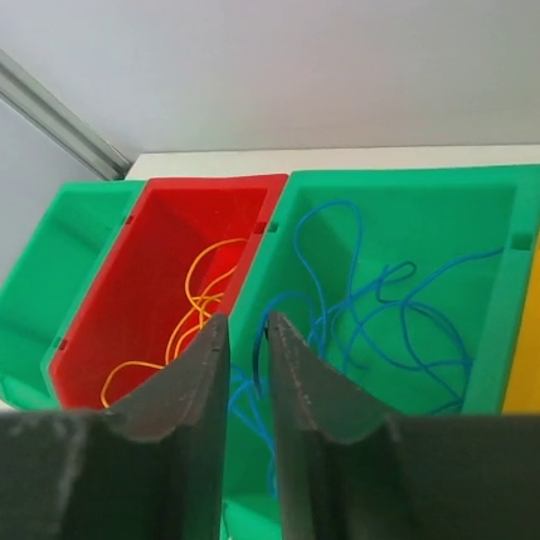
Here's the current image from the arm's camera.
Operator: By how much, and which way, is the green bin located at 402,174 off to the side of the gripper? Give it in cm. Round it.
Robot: Right: 7 cm
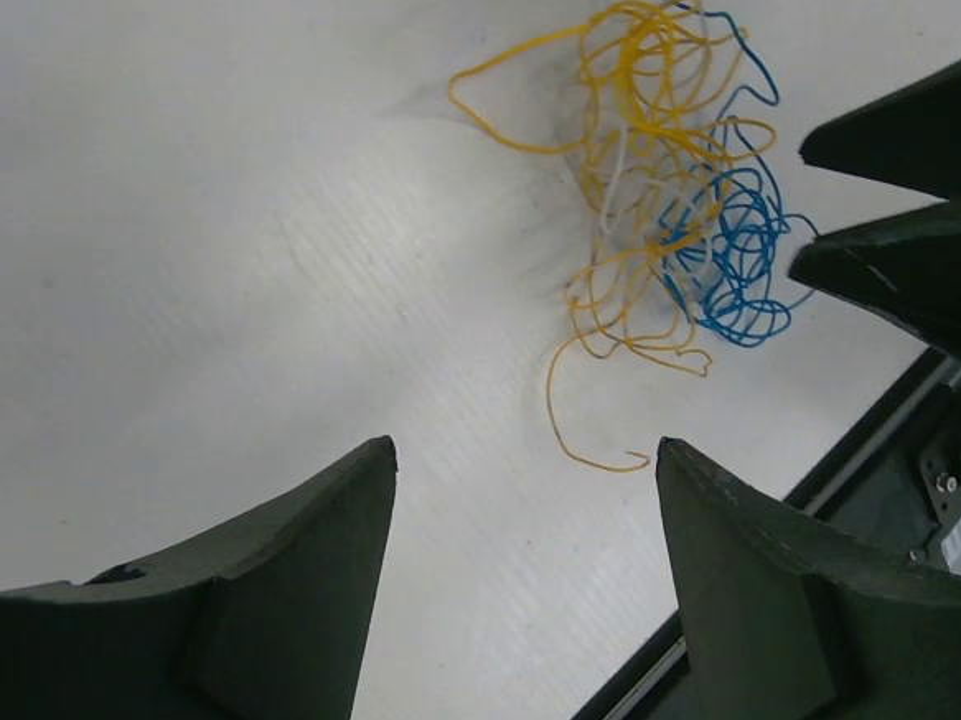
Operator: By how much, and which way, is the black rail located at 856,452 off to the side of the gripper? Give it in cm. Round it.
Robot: Right: 21 cm
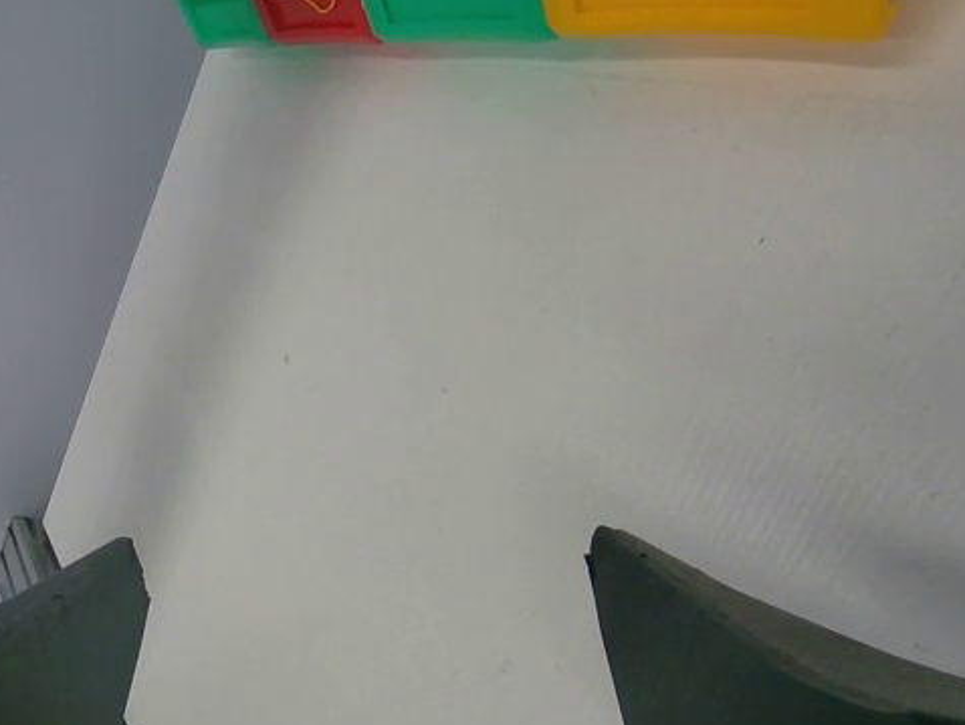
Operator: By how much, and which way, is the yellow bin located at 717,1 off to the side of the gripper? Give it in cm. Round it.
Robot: Right: 10 cm
